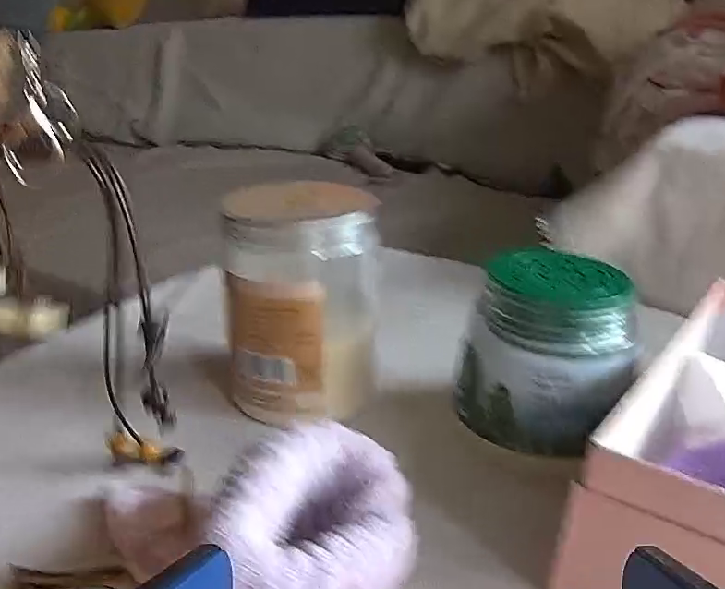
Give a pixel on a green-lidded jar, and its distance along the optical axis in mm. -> <544, 350>, 266 mm
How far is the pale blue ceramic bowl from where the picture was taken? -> No pale blue ceramic bowl visible
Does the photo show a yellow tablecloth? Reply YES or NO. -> NO
